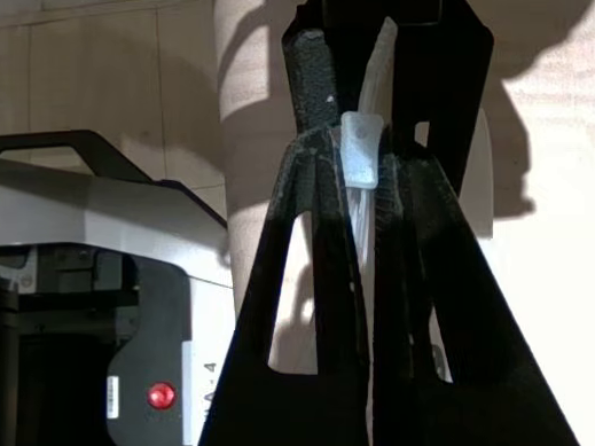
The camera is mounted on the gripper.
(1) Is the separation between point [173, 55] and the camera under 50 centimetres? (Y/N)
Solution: N
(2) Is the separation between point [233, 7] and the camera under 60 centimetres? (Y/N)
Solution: Y
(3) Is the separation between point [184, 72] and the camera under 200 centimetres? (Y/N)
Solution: Y
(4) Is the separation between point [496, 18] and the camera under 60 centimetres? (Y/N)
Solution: Y
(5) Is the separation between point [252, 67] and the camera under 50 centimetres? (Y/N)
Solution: Y
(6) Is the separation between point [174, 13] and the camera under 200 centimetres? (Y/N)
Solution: Y
